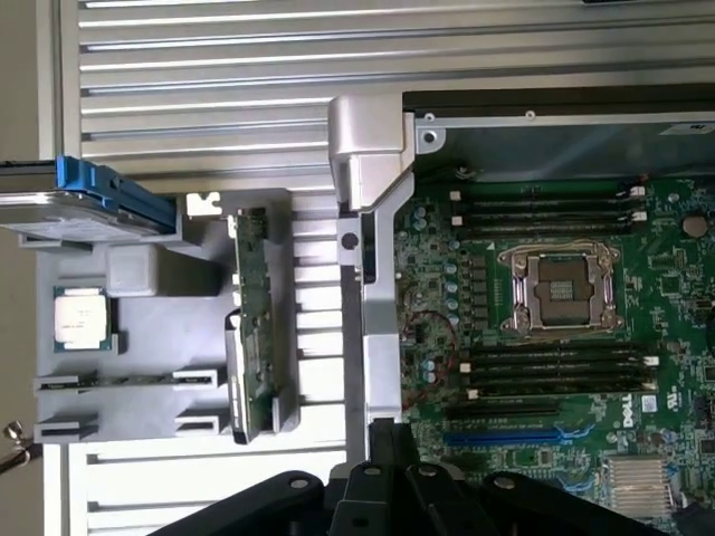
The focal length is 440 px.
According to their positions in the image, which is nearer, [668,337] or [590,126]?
[590,126]

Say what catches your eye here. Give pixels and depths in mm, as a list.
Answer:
- loose processor chip (80, 319): 353 mm
- slatted desk (222, 67): 390 mm
- motherboard (659, 279): 360 mm
- gpu (256, 336): 313 mm
- open computer case (369, 145): 214 mm
- grey holder (140, 275): 232 mm

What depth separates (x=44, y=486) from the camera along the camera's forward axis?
379mm

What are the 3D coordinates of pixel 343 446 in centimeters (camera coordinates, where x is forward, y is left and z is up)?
(37.5, 1.1, -14.8)

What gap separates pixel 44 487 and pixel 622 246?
1.760 feet

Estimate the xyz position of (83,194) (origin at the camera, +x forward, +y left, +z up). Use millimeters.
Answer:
(234, 147, 42)

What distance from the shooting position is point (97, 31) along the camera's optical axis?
1.289ft

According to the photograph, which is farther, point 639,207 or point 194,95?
point 194,95

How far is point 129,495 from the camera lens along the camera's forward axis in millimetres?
377

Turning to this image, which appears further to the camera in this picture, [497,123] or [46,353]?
[46,353]

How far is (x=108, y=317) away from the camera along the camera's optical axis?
0.357 m

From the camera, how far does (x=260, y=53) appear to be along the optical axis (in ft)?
1.284

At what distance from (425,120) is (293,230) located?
0.191m

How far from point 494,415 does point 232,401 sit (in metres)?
0.205

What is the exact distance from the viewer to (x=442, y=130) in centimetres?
21.7

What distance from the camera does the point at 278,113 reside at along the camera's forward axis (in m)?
0.387

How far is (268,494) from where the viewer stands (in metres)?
0.090

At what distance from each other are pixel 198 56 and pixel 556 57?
32.4cm
